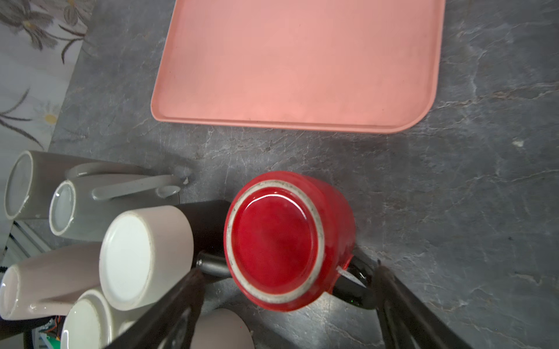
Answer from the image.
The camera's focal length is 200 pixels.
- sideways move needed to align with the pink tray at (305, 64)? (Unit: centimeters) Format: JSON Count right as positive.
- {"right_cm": 2.5}
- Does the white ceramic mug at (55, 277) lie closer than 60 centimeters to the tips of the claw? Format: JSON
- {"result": true}
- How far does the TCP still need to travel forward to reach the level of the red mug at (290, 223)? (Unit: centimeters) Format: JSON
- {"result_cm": 3.3}
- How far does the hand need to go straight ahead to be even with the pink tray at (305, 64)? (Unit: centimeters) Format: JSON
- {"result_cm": 19.4}
